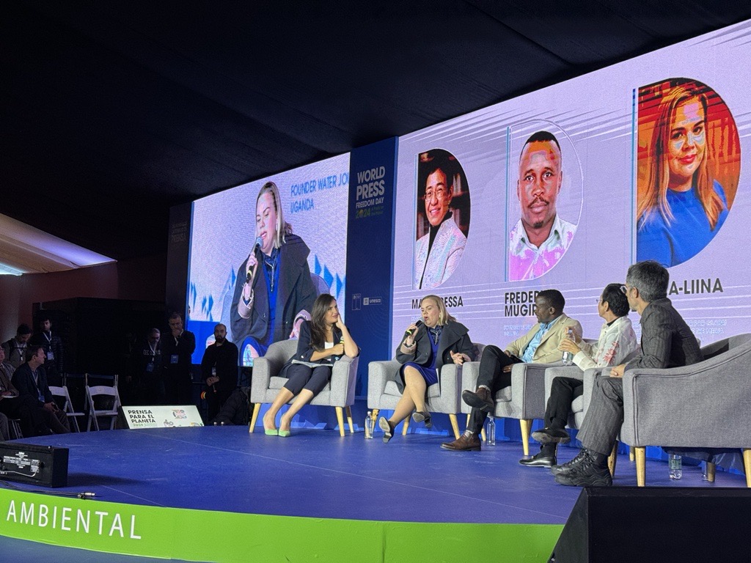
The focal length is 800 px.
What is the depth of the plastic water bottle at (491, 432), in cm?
586.9
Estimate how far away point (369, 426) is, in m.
6.105
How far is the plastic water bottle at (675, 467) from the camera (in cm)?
416.8
